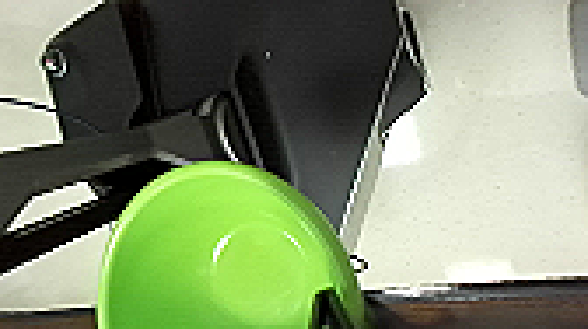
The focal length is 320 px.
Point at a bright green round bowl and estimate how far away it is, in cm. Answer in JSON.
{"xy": [229, 253], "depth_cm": 17.9}
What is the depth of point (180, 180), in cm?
15.6
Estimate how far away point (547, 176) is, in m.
0.640
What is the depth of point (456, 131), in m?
0.672
